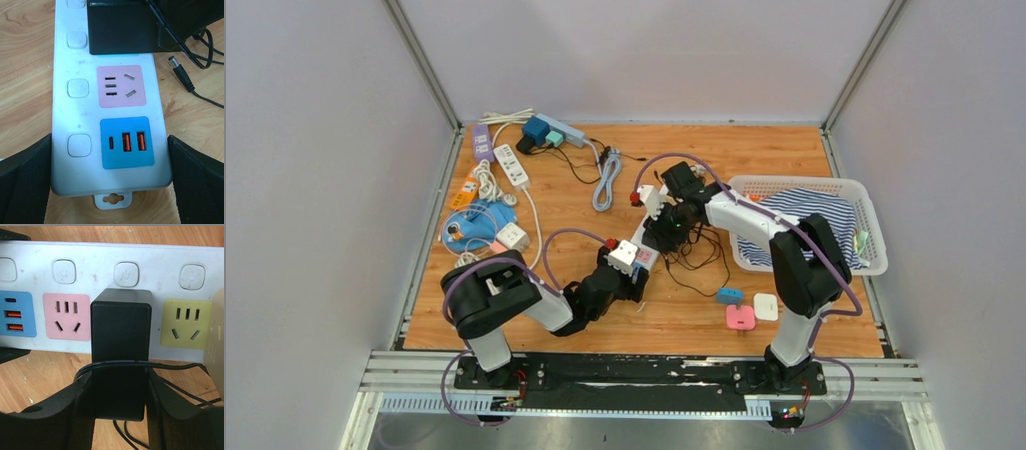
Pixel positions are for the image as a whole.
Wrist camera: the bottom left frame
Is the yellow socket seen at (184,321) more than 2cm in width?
Yep.
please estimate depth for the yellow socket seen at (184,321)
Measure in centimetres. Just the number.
14.4
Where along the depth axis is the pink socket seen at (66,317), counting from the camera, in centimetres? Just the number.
15.1
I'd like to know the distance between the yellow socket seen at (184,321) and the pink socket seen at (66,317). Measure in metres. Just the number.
0.083
